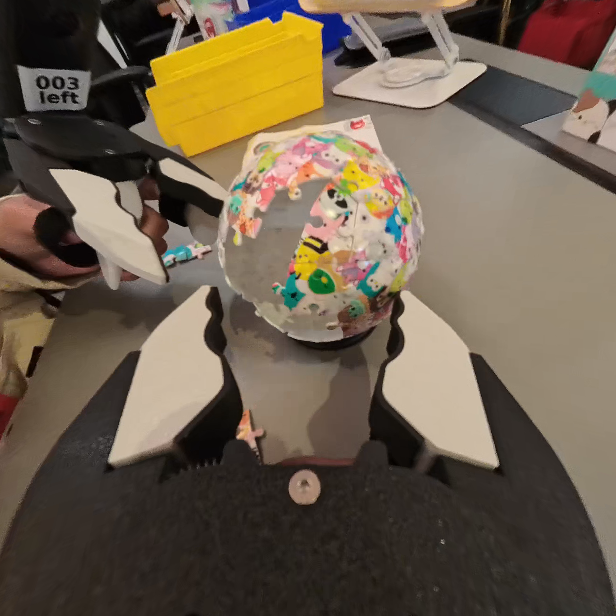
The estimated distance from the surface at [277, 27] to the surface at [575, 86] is 0.518 m.
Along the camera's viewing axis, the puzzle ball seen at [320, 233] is 0.114 m out.
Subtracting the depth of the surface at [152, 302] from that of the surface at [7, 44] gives -0.140 m.
